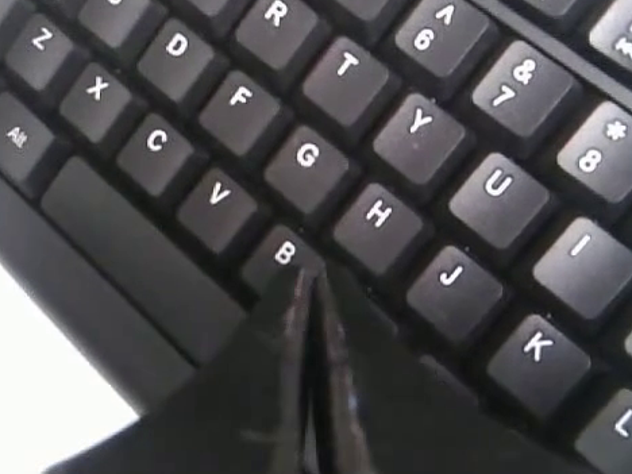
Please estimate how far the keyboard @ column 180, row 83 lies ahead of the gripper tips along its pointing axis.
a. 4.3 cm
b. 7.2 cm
a
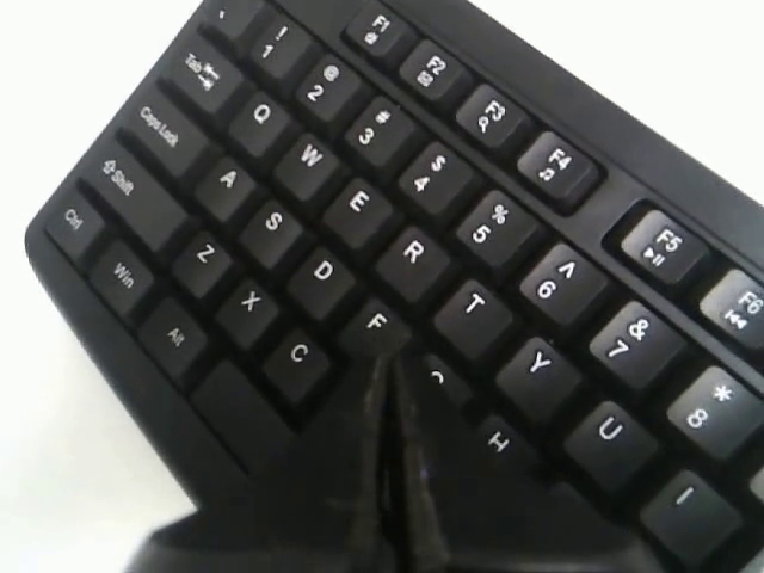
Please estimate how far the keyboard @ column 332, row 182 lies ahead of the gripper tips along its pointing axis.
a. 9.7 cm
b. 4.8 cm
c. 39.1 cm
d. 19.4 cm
b
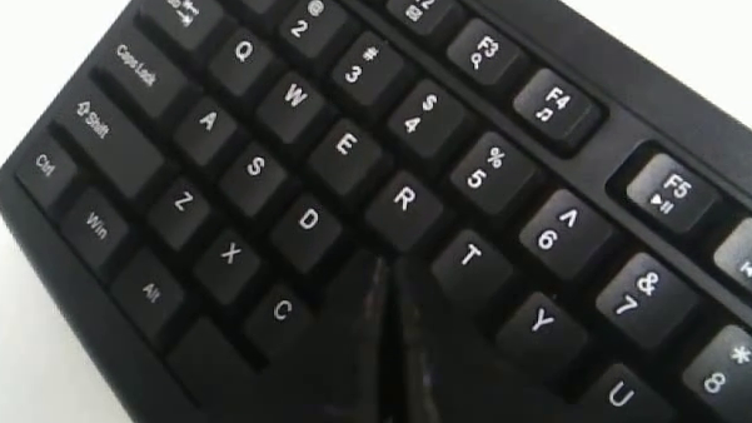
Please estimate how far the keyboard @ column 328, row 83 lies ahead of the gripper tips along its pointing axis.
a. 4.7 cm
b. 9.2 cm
a
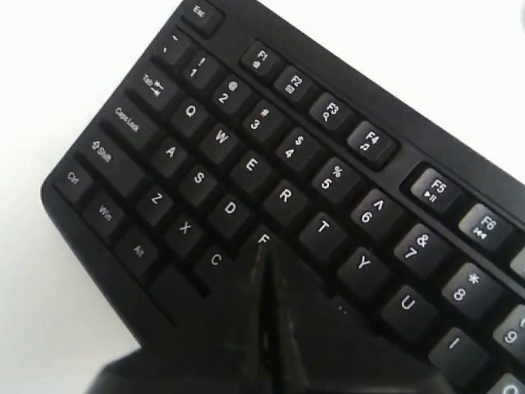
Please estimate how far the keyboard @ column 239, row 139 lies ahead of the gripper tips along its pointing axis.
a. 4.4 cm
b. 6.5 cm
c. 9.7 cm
b
